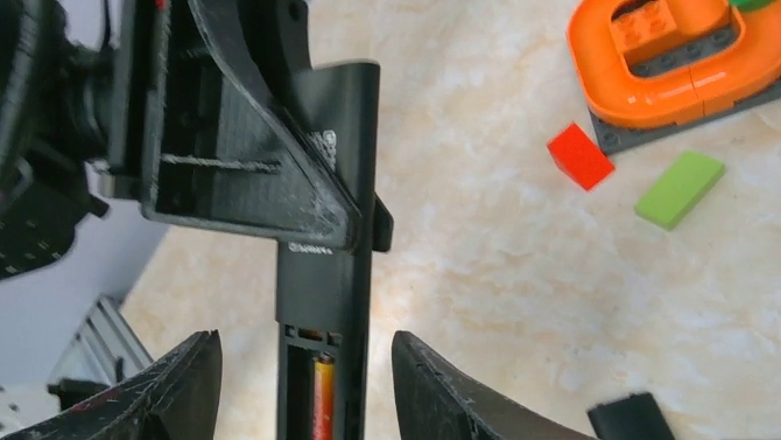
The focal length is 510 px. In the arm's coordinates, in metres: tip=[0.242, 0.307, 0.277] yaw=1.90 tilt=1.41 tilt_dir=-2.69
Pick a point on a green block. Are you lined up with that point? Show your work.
Green block: pixel (695, 172)
Spot straight below the gripper: (352, 365)
Offset right in the picture ≈ 0.139 m
Offset up in the picture ≈ 0.162 m
Picture right, in the arm's axes = (cos(yaw), sin(yaw)) = (cos(1.90), sin(1.90)) = (-0.323, 0.946)
Picture up, in the arm's axes = (-sin(yaw), cos(yaw)) = (-0.946, -0.323)
Move = offset right * picture right + offset up * picture up = 0.139 * (-0.323, 0.946) + 0.162 * (-0.946, -0.323) = (-0.198, 0.079) m
Goal = tip + move = (0.242, 0.307) + (-0.198, 0.079) = (0.044, 0.386) m
Distance to move = sqrt((-0.198)^2 + 0.079^2) = 0.213 m
Lined up (within 0.02 m)? 0.213 >= 0.02, so no
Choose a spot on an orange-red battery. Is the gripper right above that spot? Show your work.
Orange-red battery: pixel (324, 361)
Spot straight below the gripper: (352, 365)
Offset right in the picture ≈ -0.011 m
Offset up in the picture ≈ 0.004 m
Picture right, in the arm's axes = (cos(yaw), sin(yaw)) = (cos(1.90), sin(1.90)) = (-0.323, 0.946)
Picture up, in the arm's axes = (-sin(yaw), cos(yaw)) = (-0.946, -0.323)
Move = offset right * picture right + offset up * picture up = -0.011 * (-0.323, 0.946) + 0.004 * (-0.946, -0.323) = (0.000, -0.012) m
Goal = tip + move = (0.242, 0.307) + (0.000, -0.012) = (0.242, 0.295) m
Distance to move = sqrt(0.000^2 + (-0.012)^2) = 0.012 m
Lined up (within 0.02 m)? 0.012 < 0.02, so yes
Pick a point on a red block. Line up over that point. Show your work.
Red block: pixel (582, 160)
Spot straight below the gripper: (352, 365)
Offset right in the picture ≈ 0.078 m
Offset up in the picture ≈ 0.198 m
Picture right, in the arm's axes = (cos(yaw), sin(yaw)) = (cos(1.90), sin(1.90)) = (-0.323, 0.946)
Picture up, in the arm's axes = (-sin(yaw), cos(yaw)) = (-0.946, -0.323)
Move = offset right * picture right + offset up * picture up = 0.078 * (-0.323, 0.946) + 0.198 * (-0.946, -0.323) = (-0.213, 0.010) m
Goal = tip + move = (0.242, 0.307) + (-0.213, 0.010) = (0.029, 0.317) m
Distance to move = sqrt((-0.213)^2 + 0.010^2) = 0.213 m
Lined up to begin with (within 0.02 m)? 0.213 >= 0.02, so no
